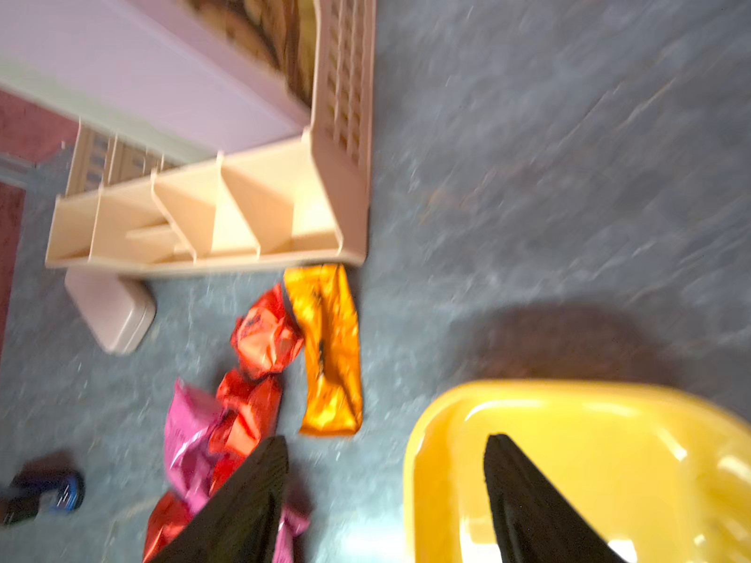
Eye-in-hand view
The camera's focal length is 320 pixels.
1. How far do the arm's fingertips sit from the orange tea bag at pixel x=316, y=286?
Approx. 18.1 cm
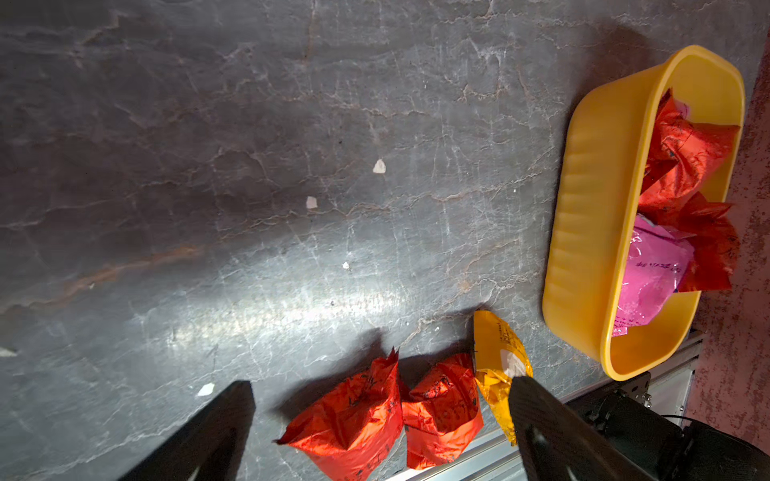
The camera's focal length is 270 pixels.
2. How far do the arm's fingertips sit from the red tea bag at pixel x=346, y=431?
Approx. 8.8 cm
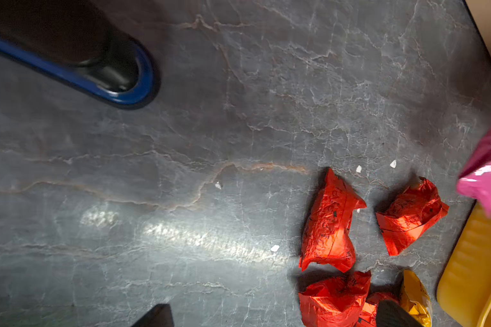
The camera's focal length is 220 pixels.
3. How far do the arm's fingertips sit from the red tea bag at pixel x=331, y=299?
Approx. 13.8 cm
